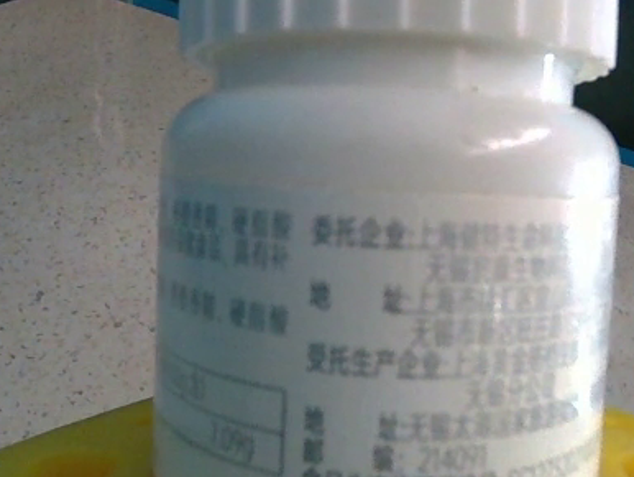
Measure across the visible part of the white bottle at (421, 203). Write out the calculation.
Physical span ≈ 3.9 cm
Edges: (160, 197), (617, 209)
Apparent span = √((617 - 160)² + (209 - 197)²) = 457 px
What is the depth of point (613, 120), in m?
0.652
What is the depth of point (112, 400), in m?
0.284
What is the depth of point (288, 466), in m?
0.046
